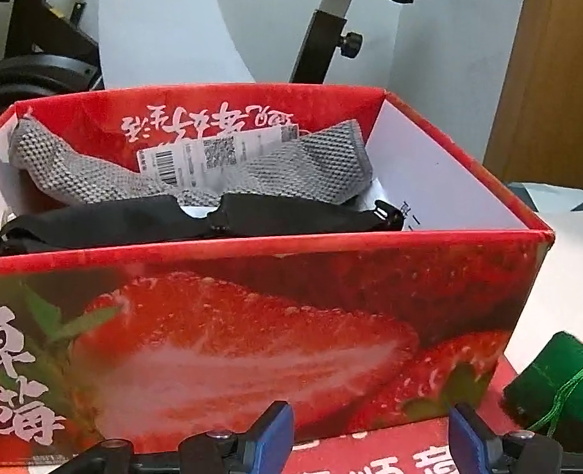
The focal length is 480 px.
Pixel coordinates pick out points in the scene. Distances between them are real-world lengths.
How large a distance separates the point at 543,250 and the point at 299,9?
1.072m

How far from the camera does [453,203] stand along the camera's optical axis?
275mm

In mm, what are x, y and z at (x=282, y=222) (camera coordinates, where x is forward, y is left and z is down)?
(315, 6, -9)

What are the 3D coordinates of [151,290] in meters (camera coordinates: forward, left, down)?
(0.171, 0.052, 0.019)

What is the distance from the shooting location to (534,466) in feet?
0.249

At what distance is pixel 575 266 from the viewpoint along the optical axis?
16.26 inches

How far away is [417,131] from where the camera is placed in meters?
0.330

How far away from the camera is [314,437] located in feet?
0.794

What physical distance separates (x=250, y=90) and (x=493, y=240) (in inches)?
9.43

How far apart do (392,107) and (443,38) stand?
68.6cm

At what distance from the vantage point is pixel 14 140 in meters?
0.274

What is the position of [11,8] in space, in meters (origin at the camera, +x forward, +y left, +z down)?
(0.769, 0.579, -0.474)

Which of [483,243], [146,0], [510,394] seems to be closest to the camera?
[483,243]

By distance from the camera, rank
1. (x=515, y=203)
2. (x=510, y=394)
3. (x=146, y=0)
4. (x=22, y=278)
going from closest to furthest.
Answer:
1. (x=22, y=278)
2. (x=515, y=203)
3. (x=510, y=394)
4. (x=146, y=0)

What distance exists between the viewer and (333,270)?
18.2cm

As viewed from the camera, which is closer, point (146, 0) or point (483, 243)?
point (483, 243)

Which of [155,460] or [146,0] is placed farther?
[146,0]

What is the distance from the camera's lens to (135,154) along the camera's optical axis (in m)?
0.368

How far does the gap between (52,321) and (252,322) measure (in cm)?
8.1

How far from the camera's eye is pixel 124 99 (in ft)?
1.135

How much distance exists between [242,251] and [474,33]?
0.825 meters

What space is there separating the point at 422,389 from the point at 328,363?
6.3 centimetres

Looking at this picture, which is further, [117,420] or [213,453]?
[117,420]
